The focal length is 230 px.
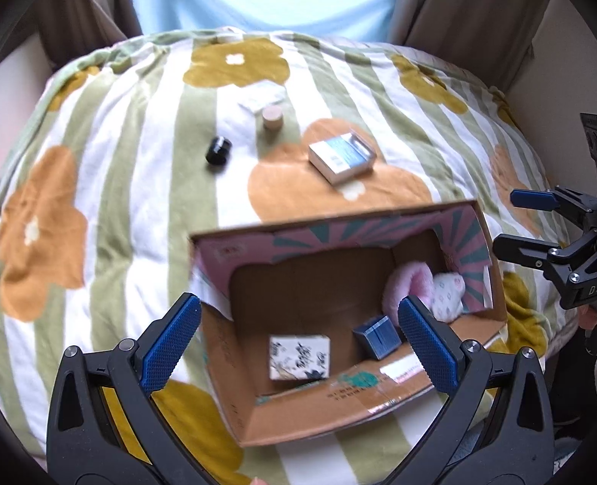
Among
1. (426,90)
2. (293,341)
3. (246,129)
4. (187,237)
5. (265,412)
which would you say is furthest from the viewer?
(426,90)

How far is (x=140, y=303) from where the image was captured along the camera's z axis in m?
0.24

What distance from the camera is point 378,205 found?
0.33m

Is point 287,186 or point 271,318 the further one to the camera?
point 287,186

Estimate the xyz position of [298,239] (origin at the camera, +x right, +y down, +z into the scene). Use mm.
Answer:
(0, -3, 217)

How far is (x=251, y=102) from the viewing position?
14.70 inches

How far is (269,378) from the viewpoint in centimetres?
23.4

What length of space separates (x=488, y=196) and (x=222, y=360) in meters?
0.56

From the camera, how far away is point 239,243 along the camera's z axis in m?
0.20

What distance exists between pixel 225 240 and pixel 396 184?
11.44 inches

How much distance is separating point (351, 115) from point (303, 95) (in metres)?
0.11

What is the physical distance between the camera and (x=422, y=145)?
405 millimetres

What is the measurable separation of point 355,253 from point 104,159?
1.416ft

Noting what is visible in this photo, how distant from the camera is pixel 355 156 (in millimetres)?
338

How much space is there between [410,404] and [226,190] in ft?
1.26

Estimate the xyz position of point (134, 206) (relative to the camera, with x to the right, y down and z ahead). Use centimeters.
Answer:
(-24.2, -5.0, 28.4)

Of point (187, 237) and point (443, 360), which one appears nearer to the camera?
point (443, 360)

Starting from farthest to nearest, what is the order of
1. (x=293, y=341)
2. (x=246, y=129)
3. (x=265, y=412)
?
(x=246, y=129)
(x=293, y=341)
(x=265, y=412)

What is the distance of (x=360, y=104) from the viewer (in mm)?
431

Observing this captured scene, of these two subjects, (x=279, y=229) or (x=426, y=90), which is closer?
(x=279, y=229)

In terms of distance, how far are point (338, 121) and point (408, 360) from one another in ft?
1.31

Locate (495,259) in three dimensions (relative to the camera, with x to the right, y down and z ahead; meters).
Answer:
(0.246, 0.025, 0.218)

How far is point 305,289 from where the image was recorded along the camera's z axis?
0.27m
